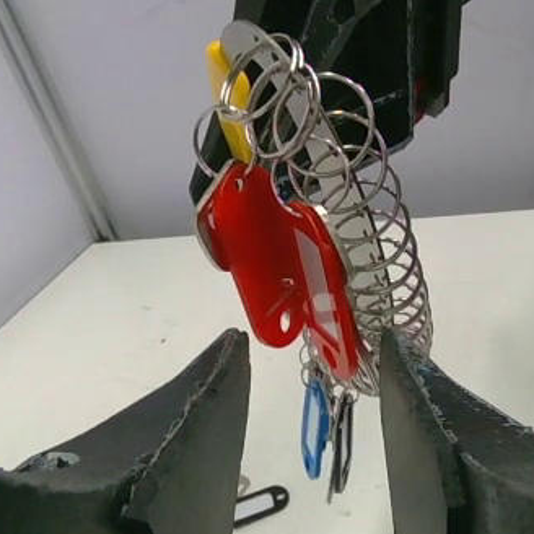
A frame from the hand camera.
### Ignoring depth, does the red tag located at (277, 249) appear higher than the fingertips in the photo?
yes

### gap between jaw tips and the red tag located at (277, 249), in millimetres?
23 mm

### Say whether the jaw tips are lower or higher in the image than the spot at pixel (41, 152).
lower

